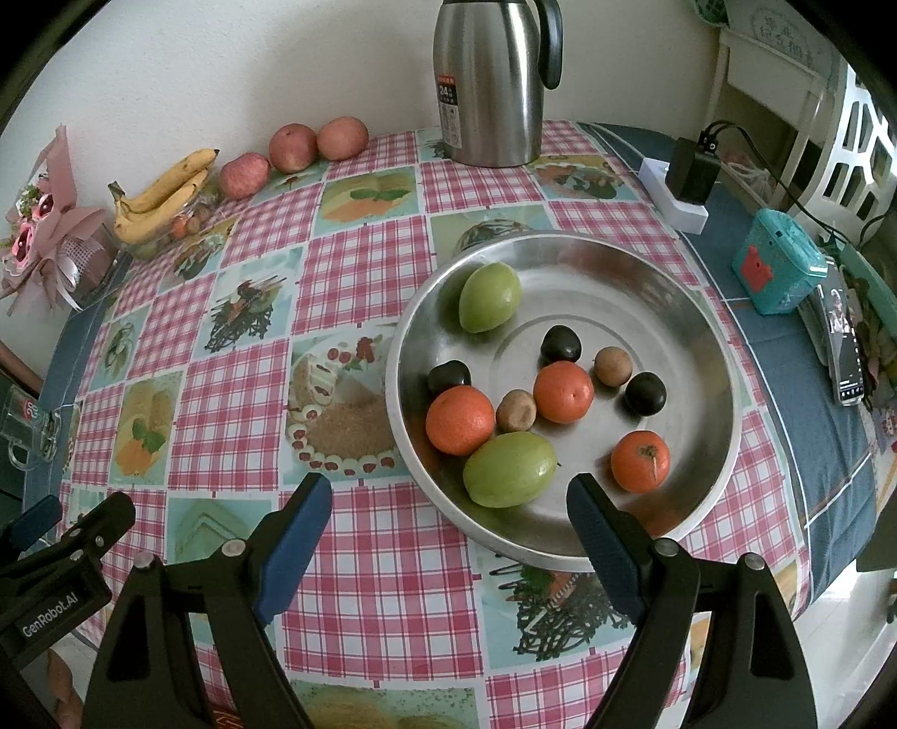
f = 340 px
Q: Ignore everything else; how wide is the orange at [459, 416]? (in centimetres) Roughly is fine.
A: To grasp the orange at [459, 416], the gripper must open about 4 cm.
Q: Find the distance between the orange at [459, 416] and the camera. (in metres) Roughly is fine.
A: The orange at [459, 416] appears at a camera distance of 0.18 m.
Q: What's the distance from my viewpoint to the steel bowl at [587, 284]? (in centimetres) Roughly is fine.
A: Seen from the camera, the steel bowl at [587, 284] lies at a depth of 25 cm.
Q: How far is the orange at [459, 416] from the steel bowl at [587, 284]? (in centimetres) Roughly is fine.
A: Taking depth into account, the orange at [459, 416] and the steel bowl at [587, 284] are 16 cm apart.
